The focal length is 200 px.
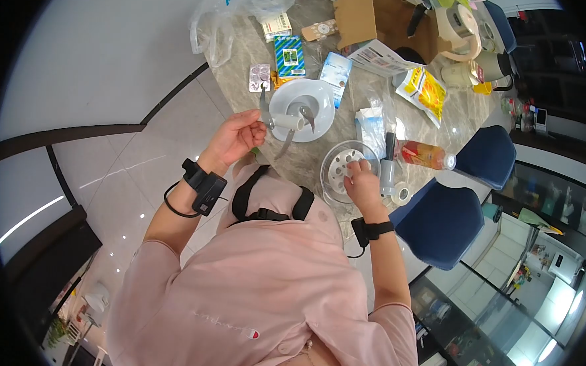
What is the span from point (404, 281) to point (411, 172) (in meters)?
0.398

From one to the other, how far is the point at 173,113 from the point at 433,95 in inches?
51.20

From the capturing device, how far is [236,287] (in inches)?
7.97

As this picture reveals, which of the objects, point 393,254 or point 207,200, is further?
point 393,254

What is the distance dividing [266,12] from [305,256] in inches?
20.87

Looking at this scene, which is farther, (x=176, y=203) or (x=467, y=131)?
(x=467, y=131)

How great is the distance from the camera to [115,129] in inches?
34.94

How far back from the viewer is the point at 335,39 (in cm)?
46.3

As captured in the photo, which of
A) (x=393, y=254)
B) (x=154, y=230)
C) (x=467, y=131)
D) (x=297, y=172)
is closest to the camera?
(x=154, y=230)

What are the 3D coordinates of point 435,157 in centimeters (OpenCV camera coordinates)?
(37.9, -6.8, 44.8)

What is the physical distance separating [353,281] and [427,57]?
505mm

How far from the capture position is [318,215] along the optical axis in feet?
1.333

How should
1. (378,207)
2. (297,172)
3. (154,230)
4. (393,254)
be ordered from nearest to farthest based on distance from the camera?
(154,230) → (393,254) → (378,207) → (297,172)

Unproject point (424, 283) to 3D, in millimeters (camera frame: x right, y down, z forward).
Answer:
(1498, 1162, 1771)

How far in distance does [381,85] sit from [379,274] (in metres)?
0.514

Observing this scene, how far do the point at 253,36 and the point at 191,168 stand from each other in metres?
0.377

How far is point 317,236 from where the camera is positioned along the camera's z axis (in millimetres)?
339

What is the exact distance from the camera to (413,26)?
0.303 metres

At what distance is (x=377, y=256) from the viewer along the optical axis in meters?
0.388

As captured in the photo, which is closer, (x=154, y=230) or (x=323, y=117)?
(x=154, y=230)

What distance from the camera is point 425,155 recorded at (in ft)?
1.561

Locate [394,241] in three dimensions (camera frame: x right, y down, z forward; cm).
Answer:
(21.2, 12.3, 37.7)

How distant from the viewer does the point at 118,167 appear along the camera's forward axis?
1.039m
